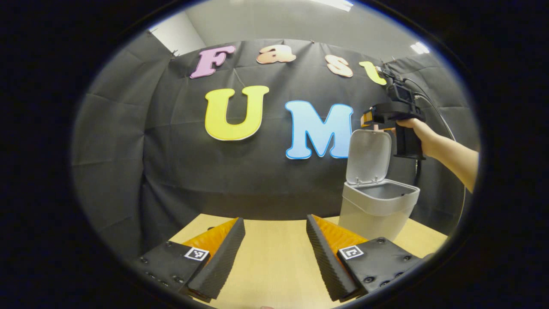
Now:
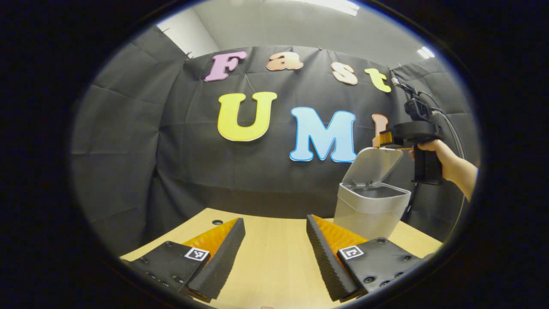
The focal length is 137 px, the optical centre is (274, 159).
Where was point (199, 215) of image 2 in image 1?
[194, 223]
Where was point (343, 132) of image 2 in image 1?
[341, 126]
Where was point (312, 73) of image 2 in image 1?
[305, 66]
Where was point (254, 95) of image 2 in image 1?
[243, 90]
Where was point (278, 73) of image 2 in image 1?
[269, 66]
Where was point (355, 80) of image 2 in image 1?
[350, 73]
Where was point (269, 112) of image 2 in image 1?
[261, 107]
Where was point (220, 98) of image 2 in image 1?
[207, 95]
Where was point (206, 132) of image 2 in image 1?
[193, 132]
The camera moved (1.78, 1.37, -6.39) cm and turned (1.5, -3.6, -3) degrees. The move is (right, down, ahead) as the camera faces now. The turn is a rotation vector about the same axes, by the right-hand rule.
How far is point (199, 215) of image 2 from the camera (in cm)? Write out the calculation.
In image 1: (194, 223)
Lens distortion: too large to triangulate
Depth by eye ≈ 64.4 cm
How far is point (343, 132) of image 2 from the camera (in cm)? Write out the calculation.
In image 1: (341, 126)
Lens distortion: too large to triangulate
Depth by eye ≈ 70.7 cm
